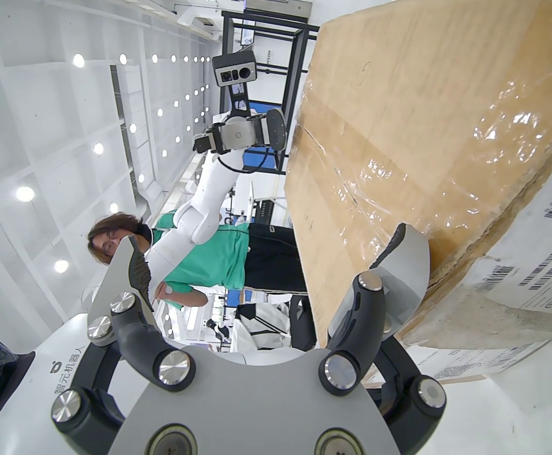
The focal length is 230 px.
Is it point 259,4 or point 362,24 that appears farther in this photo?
point 259,4

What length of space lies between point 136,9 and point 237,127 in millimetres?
5319

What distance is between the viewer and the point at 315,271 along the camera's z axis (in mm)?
225

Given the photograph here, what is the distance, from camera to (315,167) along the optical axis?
24.5cm

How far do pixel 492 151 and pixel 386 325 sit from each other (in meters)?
0.07

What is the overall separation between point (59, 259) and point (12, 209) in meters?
0.98

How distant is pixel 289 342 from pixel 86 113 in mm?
4253

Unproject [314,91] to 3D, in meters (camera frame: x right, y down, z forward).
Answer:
(0.044, -0.160, 0.260)

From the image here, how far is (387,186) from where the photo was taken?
0.395ft

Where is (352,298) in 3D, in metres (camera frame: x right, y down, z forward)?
(0.026, 0.025, 0.082)

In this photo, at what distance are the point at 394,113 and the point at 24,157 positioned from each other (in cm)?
409.2

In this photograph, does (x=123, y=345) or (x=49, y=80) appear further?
(x=49, y=80)

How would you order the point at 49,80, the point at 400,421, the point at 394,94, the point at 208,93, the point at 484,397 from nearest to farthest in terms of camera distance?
the point at 400,421 → the point at 394,94 → the point at 484,397 → the point at 49,80 → the point at 208,93

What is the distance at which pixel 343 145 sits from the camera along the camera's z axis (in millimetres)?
179

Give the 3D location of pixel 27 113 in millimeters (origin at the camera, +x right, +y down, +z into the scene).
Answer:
(-3088, -1402, 2430)

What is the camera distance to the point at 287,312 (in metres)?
1.52

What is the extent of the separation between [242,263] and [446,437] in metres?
0.84

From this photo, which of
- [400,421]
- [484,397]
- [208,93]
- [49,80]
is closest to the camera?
[400,421]

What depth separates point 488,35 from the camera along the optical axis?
0.214 ft

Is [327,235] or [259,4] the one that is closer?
[327,235]

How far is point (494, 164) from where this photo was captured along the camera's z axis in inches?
2.64

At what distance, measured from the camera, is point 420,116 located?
3.76 inches

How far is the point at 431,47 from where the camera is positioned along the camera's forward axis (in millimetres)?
86
